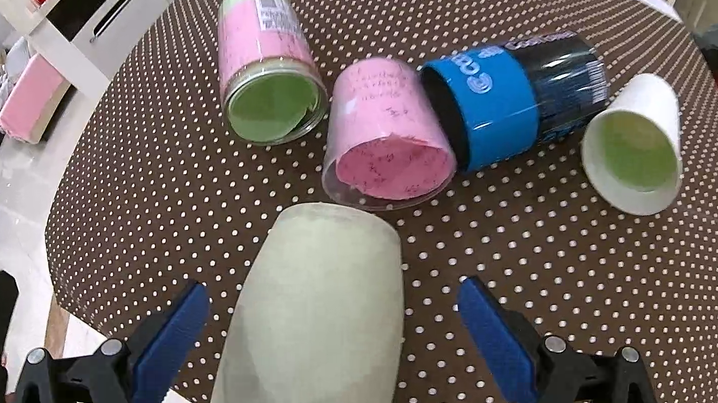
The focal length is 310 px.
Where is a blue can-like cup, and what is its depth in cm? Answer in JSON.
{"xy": [501, 100], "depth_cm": 13.0}
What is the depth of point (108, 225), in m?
0.236
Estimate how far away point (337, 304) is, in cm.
10.8
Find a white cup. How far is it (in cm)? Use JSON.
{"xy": [302, 397], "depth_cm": 9.0}
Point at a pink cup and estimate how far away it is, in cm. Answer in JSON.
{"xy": [388, 152], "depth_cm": 14.4}
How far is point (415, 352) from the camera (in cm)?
15.0
